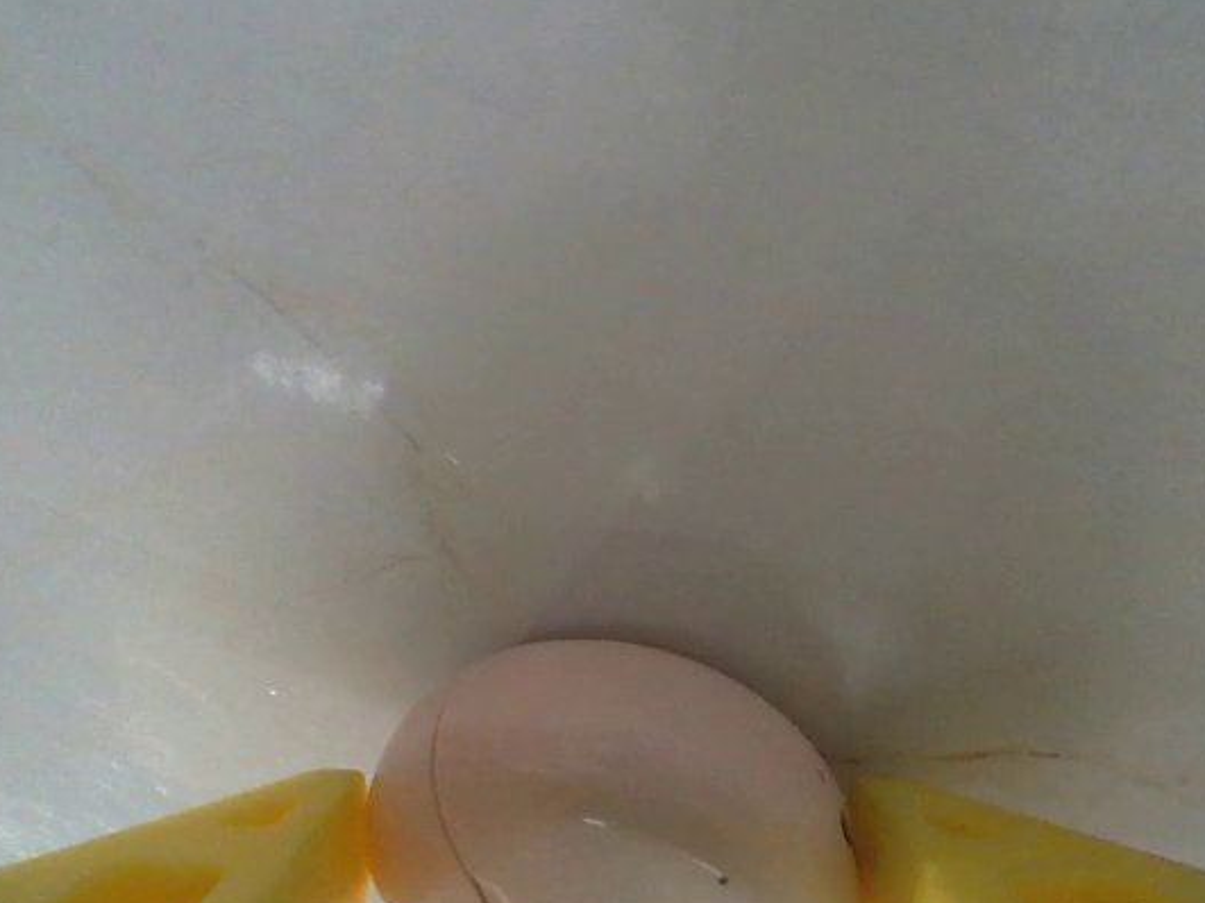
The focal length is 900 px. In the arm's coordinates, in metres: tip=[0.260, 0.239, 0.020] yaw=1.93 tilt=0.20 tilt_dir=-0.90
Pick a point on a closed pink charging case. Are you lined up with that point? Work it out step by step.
Closed pink charging case: at (613, 838)
Going straight down, the gripper lands at: (609, 815)
Error right in the picture ≈ 0.003 m
Error up in the picture ≈ 0.014 m (as if seen from straight overhead; perspective puts the point's pixel below the landing spot)
Picture right, in the arm's axes = (cos(yaw), sin(yaw)) = (cos(1.93), sin(1.93)) = (-0.352, 0.936)
Picture up, in the arm's axes = (-sin(yaw), cos(yaw)) = (-0.936, -0.352)
Move = error right · picture right + error up · picture up = 0.003 · (-0.352, 0.936) + 0.014 · (-0.936, -0.352) = (-0.014, -0.002) m
Goal = tip + move = (0.260, 0.239) + (-0.014, -0.002) = (0.246, 0.237) m
Distance to move = √((-0.014)² + (-0.002)²) = 0.014 m
Lined up (within 0.02 m)? 0.014 < 0.02, so yes
